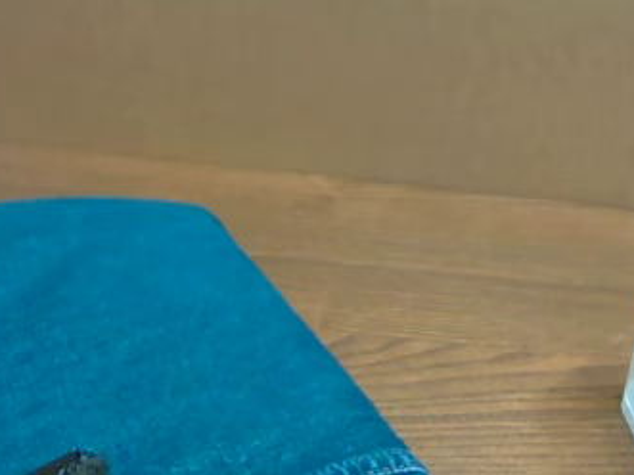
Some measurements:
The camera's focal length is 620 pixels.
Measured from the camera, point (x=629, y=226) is 56 centimeters away.
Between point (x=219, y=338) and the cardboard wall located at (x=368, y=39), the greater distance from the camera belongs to the cardboard wall located at (x=368, y=39).
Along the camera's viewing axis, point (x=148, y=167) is 62 centimeters out.
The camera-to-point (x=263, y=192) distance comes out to 59 centimeters.
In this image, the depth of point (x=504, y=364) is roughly 37 centimeters.
